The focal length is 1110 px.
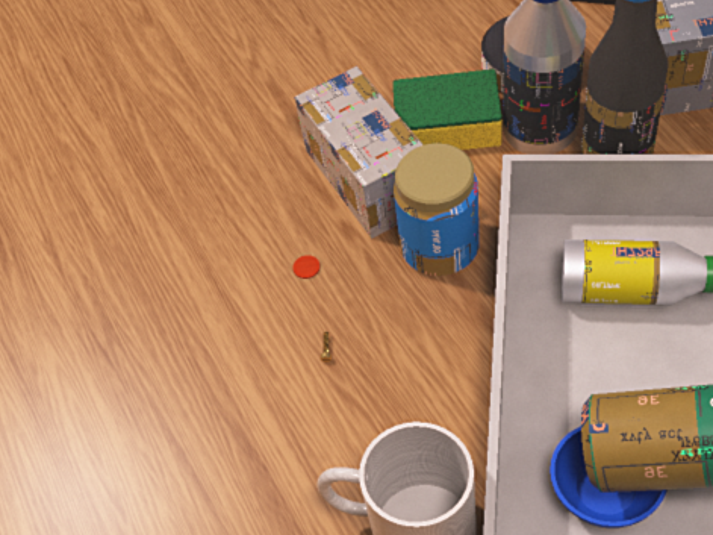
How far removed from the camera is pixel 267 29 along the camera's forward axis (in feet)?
3.866

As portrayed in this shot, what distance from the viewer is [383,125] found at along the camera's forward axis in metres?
0.981

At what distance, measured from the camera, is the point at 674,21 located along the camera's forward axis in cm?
98.9

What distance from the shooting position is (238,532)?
0.852 metres

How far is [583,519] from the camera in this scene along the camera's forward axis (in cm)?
79.7

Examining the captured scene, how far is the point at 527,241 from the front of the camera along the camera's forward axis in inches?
38.57

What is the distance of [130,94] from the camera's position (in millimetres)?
1146

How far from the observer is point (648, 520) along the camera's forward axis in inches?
32.37

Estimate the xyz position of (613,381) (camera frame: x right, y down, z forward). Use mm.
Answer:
(203, 90, 892)

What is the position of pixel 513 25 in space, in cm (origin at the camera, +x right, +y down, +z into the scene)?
(13.0, -20.1, 94.8)
